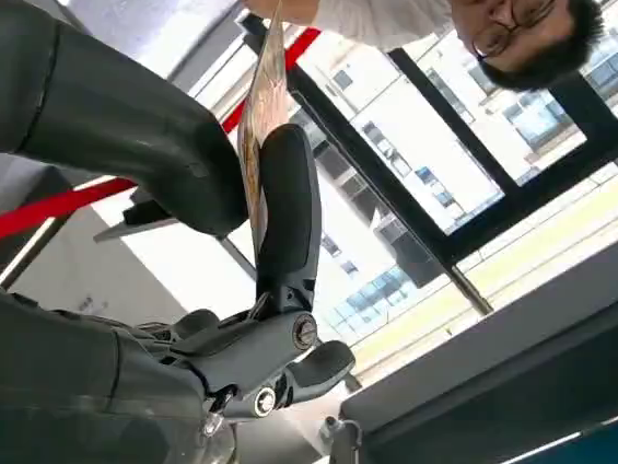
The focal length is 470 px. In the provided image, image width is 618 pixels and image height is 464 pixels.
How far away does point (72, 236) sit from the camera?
317.2cm

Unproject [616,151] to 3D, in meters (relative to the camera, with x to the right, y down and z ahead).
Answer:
(1.935, -0.509, 3.144)

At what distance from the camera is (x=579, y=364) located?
3160 millimetres

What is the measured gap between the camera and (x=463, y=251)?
12.010ft

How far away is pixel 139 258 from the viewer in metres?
3.143

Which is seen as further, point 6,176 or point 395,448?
point 395,448

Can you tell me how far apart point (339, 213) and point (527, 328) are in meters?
1.625

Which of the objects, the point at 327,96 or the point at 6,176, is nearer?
the point at 6,176

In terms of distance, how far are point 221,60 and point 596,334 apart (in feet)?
10.098

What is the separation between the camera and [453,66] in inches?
131.23

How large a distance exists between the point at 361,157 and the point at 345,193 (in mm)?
454

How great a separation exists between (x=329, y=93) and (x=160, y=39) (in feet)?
4.328

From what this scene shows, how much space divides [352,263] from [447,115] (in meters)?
1.444

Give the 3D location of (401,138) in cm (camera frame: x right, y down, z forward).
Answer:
(67.7, -69.0, 356.2)

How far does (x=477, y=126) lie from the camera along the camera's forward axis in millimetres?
3399

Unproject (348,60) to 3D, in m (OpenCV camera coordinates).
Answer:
(0.281, -1.254, 3.495)

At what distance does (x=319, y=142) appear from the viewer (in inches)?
152.94

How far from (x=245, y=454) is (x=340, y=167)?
233.7 centimetres

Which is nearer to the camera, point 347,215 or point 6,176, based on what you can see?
point 6,176

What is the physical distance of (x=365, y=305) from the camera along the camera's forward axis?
13.964 ft

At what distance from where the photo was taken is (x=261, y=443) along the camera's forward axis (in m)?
3.408
